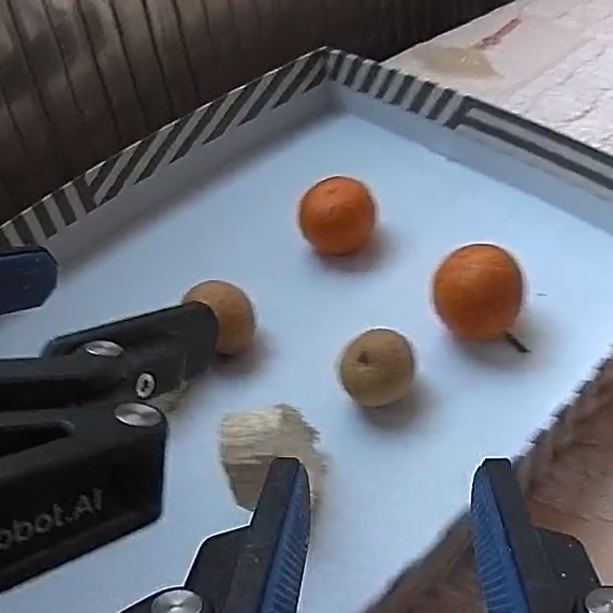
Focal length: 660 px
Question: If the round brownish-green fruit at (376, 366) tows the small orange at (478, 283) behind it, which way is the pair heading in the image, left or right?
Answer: Left.

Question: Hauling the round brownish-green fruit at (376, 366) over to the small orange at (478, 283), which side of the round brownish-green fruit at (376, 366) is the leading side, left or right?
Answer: Right.

